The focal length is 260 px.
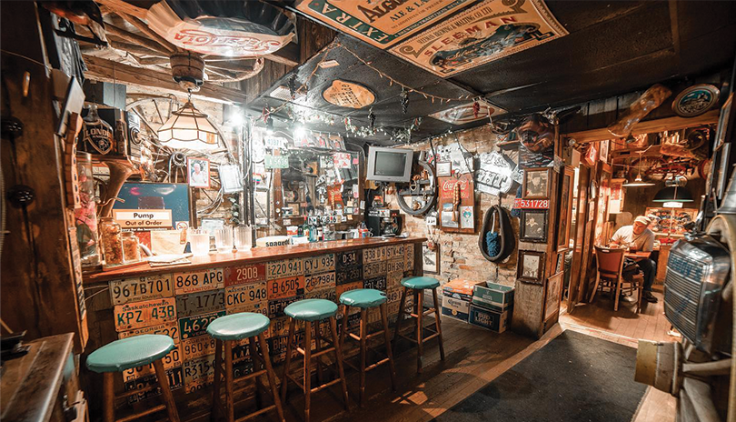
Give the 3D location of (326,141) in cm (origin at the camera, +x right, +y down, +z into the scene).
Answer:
(-79, -133, 505)

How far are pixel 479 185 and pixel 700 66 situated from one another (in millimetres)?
2416

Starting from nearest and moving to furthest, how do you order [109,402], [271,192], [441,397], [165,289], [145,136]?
[109,402] → [165,289] → [441,397] → [145,136] → [271,192]

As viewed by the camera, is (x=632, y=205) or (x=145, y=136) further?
(x=632, y=205)

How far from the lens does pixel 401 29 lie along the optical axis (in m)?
1.81

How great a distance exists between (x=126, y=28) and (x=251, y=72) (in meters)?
0.89

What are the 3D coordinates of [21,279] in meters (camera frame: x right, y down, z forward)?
(-1.48, 0.29, 1.13)

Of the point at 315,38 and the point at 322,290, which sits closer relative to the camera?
the point at 315,38

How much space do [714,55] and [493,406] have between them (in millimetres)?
3307

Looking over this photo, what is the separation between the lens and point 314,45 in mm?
2146

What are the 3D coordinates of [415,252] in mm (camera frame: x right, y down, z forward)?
(614, 532, 3404)

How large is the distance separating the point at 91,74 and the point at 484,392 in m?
4.81

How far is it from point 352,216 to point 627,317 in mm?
4879

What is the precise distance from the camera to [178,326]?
1.93 m

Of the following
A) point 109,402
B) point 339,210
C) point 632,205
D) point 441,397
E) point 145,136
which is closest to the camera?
point 109,402

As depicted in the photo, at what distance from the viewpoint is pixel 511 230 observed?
3938 mm

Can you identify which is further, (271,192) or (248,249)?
(271,192)

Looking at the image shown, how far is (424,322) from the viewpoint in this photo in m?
3.56

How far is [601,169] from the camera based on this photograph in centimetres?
491

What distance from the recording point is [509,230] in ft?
12.9

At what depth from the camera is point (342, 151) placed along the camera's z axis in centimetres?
530

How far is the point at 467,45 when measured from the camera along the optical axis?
201 centimetres

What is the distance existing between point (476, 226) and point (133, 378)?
14.2ft
